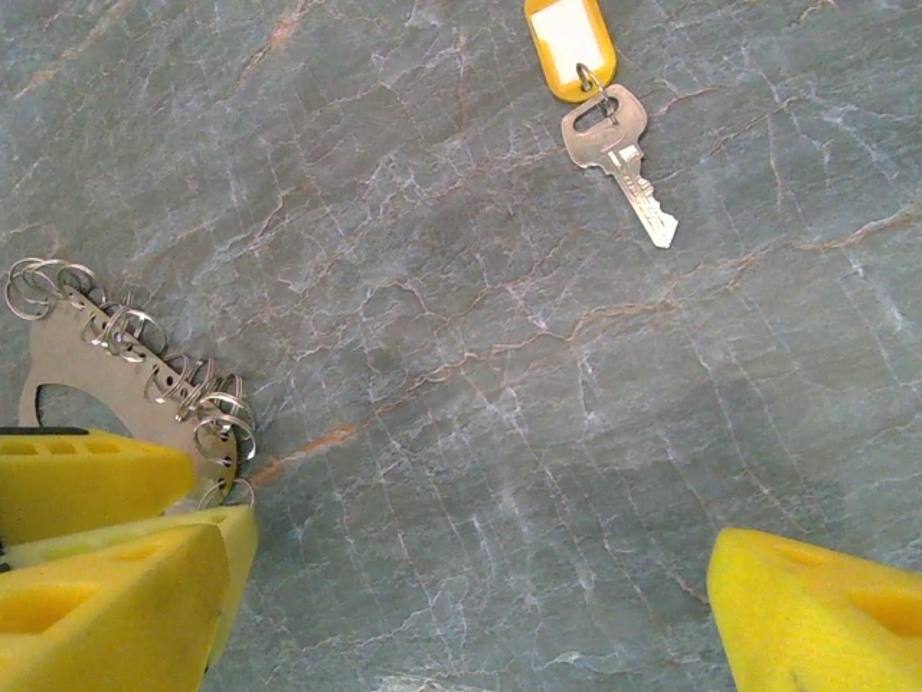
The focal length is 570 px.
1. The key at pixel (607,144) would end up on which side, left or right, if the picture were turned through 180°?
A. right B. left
B.
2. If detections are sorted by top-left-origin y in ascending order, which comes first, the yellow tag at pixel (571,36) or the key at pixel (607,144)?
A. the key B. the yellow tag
B.
